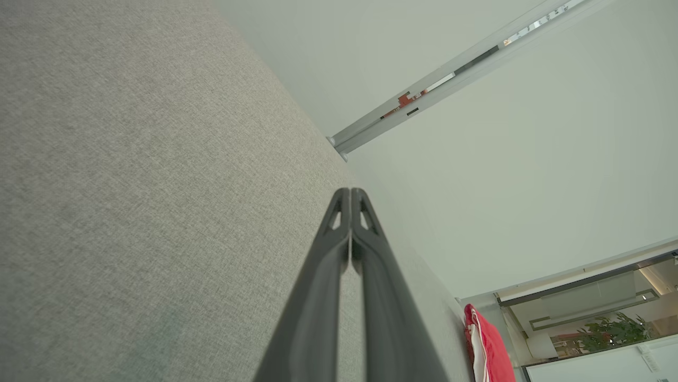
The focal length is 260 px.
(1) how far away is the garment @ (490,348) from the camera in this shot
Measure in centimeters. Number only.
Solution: 52.2
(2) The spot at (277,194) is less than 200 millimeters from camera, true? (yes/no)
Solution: no
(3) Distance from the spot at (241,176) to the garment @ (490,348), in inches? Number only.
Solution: 23.9
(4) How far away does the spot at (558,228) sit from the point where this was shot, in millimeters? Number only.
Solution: 904
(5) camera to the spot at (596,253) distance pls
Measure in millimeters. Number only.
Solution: 941
